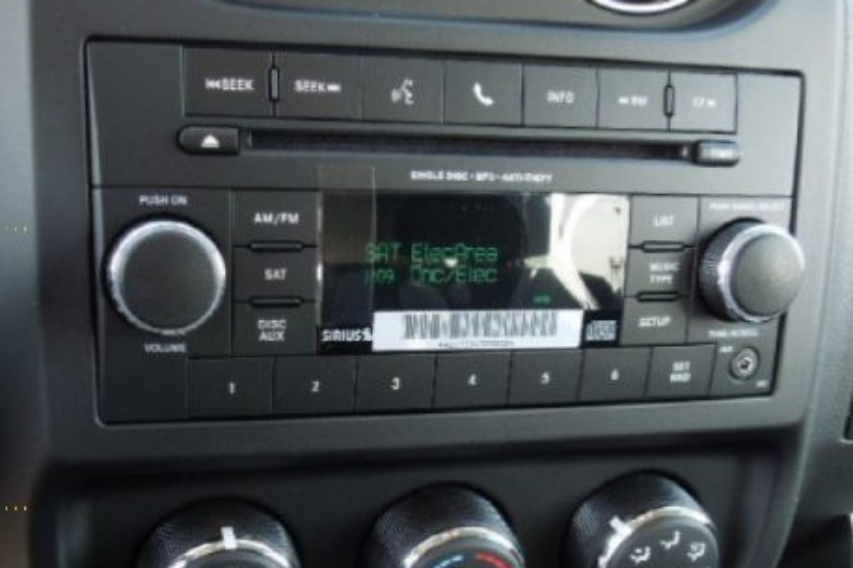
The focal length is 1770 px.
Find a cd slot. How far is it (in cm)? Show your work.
Location: (464, 144)
Edges: (244, 136), (695, 151)
Size in the image = sqrt((695 - 244)^2 + (151 - 136)^2) = 451 px
Physical size: about 16.4 cm
Distance = focal length * physical size / size in the image = 1770 * 16.4 / 451 = 64.4 cm
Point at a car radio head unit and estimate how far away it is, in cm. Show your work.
Location: (434, 231)
Edges: (94, 231), (792, 231)
Size in the image = 792 - 94 = 698 px
Physical size: about 25.6 cm
Distance = focal length * physical size / size in the image = 1770 * 25.6 / 698 = 64.9 cm
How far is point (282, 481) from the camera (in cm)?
68.2
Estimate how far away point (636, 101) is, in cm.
66.3
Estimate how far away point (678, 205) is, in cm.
67.8
